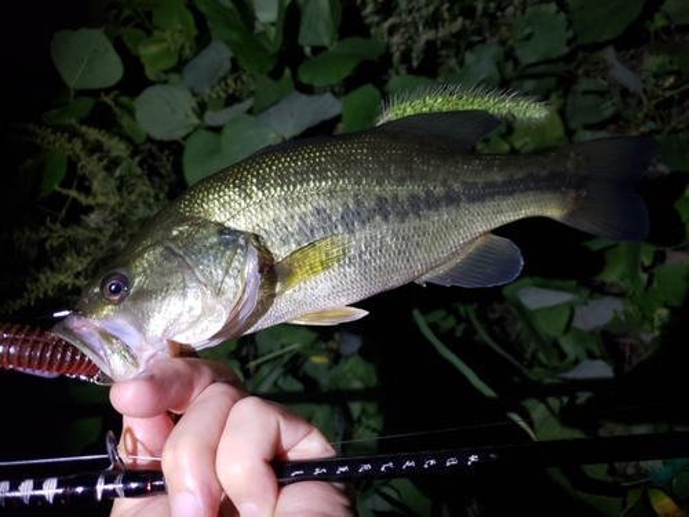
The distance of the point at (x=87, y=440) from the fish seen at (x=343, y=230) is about 8.8 in.
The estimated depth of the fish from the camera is 12.5 in.
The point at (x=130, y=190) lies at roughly 18.0 in from the camera.
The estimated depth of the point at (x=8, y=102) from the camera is 18.2 in.
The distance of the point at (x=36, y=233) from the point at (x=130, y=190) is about 2.4 in.
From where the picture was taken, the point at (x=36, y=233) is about 17.0 in away.
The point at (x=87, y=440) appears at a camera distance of 17.0 in.
